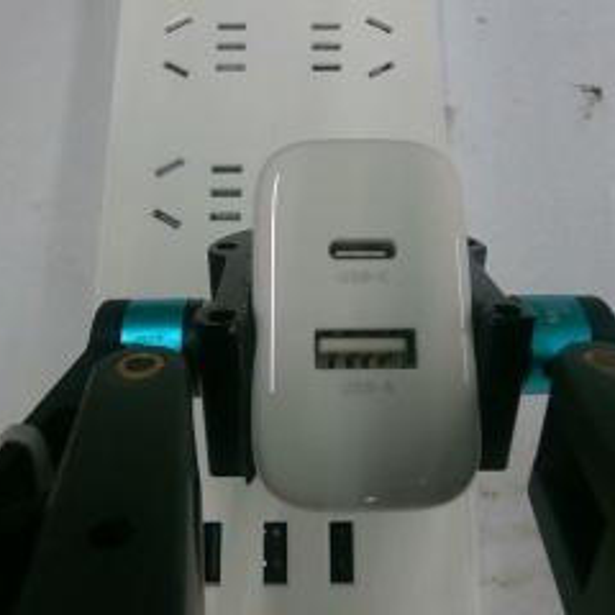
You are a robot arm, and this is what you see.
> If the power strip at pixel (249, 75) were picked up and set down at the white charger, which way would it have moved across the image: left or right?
right
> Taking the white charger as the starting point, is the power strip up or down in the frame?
up
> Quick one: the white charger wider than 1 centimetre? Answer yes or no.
yes
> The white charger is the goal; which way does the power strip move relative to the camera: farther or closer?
closer
